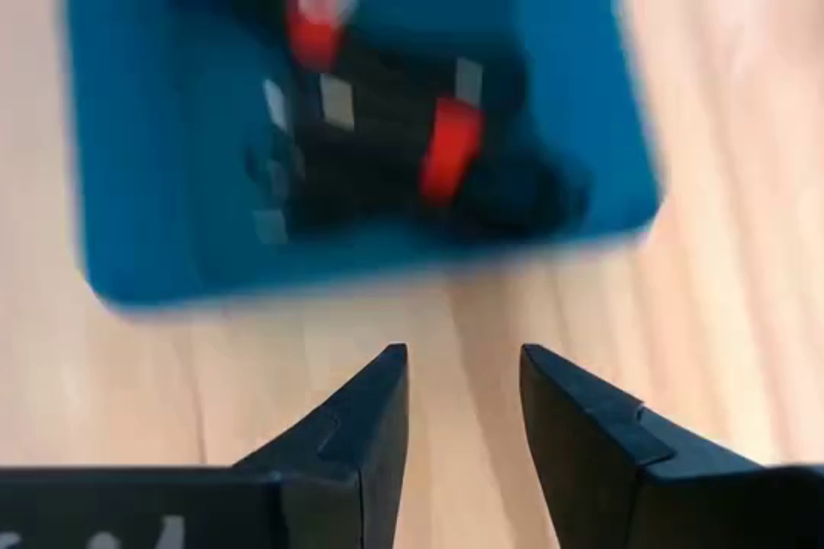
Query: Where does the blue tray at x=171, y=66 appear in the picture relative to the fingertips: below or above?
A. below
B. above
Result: B
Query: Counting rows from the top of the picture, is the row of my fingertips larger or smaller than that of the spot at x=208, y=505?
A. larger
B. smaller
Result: B
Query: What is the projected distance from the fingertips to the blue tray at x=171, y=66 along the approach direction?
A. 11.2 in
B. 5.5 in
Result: B
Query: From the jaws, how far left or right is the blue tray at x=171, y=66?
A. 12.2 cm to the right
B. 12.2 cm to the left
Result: B
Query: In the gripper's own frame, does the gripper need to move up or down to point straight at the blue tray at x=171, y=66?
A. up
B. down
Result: A
